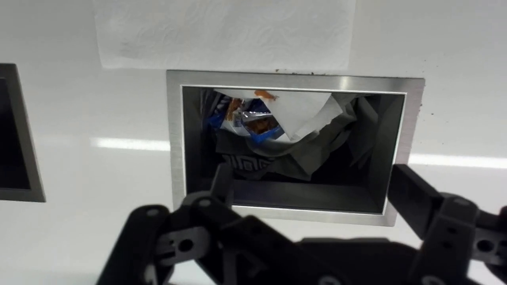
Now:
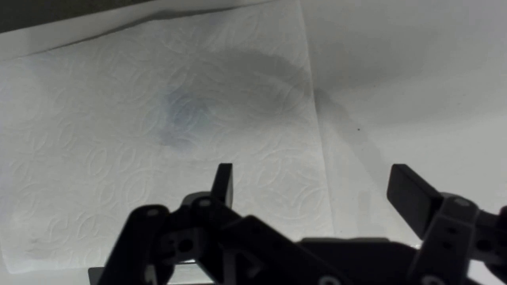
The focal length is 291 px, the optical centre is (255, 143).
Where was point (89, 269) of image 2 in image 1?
[167, 71]
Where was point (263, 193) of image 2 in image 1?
[308, 24]
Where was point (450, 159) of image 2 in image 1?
[436, 15]
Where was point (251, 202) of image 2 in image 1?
[298, 30]
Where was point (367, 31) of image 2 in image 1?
out of view
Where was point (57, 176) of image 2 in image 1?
out of view
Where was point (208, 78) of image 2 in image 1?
out of view
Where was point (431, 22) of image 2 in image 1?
out of view
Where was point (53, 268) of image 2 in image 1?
[139, 66]
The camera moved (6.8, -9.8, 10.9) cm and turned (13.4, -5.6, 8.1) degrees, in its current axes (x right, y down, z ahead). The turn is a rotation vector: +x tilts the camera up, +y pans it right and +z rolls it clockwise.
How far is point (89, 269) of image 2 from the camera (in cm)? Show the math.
In image 1: (167, 71)
Lens distortion: small
Without the rotation = (167, 71) rotated by (-13.4, 5.6, -8.1) degrees = (195, 152)
Disparity in y = 152 - 269 = -117 px
Pixels from centre = 152 - 143 = 9 px
Depth = (focal length * move down - pixels from centre * move ahead) / disparity = (291 * (-9.8) - 9 * 10.9) / (-117) = (-2851.8 - 98.1) / (-117) = -2949.9 / (-117) = 25.2 cm
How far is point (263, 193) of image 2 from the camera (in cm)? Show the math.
In image 1: (308, 24)
Lens distortion: small
Without the rotation = (308, 24) rotated by (-13.4, 5.6, -8.1) degrees = (321, 88)
Disparity in y = 88 - 193 = -105 px
Pixels from centre = 88 - 143 = -55 px
Depth = (focal length * move down - pixels from centre * move ahead) / disparity = (291 * (-9.8) - (-55) * 10.9) / (-105) = (-2851.8 - (-599.5)) / (-105) = -2252.3 / (-105) = 21.5 cm
